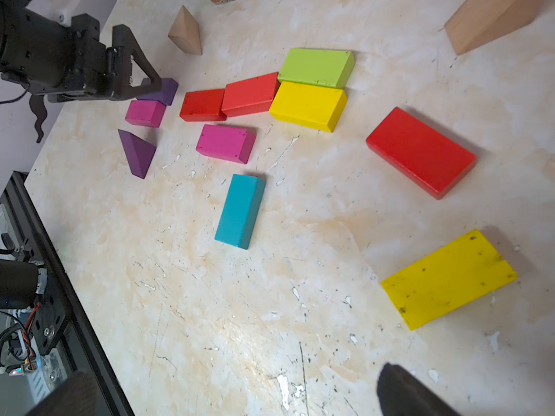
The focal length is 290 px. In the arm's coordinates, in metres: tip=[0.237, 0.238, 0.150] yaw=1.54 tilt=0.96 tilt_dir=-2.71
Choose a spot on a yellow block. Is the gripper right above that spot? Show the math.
Yellow block: at (449, 277)
Going straight down, the gripper lands at: (344, 359)
Offset right in the picture: about 0.069 m
Offset up in the picture: about 0.044 m
Picture right, in the arm's axes = (cos(yaw), sin(yaw)) = (cos(1.54), sin(1.54)) = (0.031, 1.000)
Picture up, in the arm's axes = (-sin(yaw), cos(yaw)) = (-1.000, 0.031)
Move = offset right * picture right + offset up * picture up = 0.069 * (0.031, 1.000) + 0.044 * (-1.000, 0.031) = (-0.042, 0.070) m
New position = tip + move = (0.237, 0.238) + (-0.042, 0.070) = (0.195, 0.308) m
Distance to move = sqrt((-0.042)^2 + 0.070^2) = 0.082 m
Lined up (within 0.02 m)? 0.082 >= 0.02, so no
